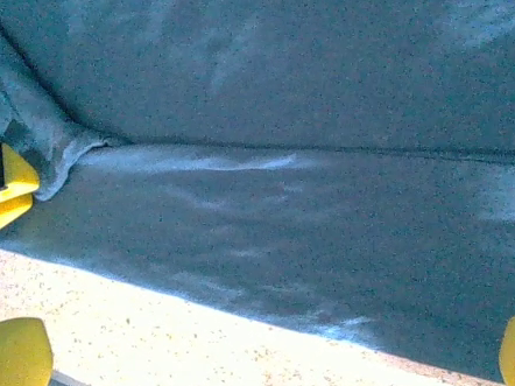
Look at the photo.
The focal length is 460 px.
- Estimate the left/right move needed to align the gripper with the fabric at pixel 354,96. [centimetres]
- 4.8 cm right
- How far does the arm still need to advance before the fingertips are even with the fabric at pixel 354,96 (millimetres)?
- 184 mm
